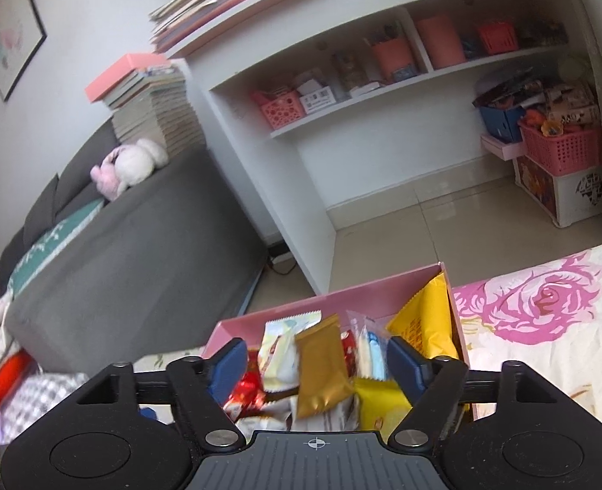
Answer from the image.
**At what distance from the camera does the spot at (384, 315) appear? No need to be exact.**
Roughly 12 in from the viewpoint.

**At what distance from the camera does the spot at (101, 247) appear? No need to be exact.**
Roughly 22 in from the viewpoint.

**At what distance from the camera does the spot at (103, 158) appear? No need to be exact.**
Roughly 34 in from the viewpoint.

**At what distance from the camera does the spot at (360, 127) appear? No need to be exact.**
Roughly 40 in from the viewpoint.

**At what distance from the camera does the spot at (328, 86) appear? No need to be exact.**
Roughly 33 in from the viewpoint.

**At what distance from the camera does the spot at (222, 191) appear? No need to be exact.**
Roughly 41 in from the viewpoint.

